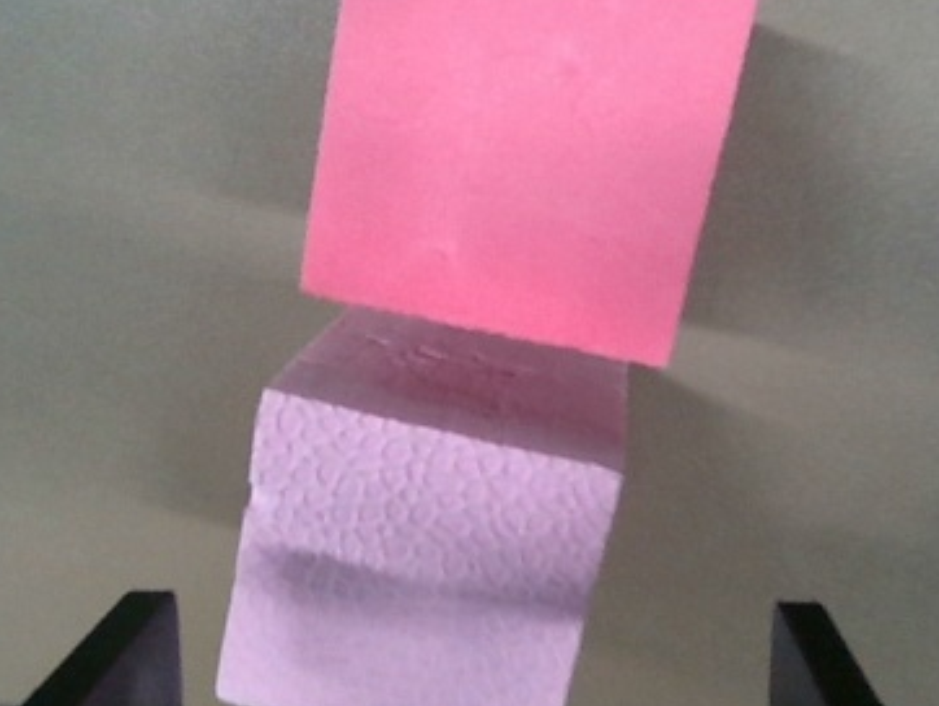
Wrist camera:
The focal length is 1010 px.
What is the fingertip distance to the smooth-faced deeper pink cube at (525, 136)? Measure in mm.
84
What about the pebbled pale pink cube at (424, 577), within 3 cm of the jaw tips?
Yep
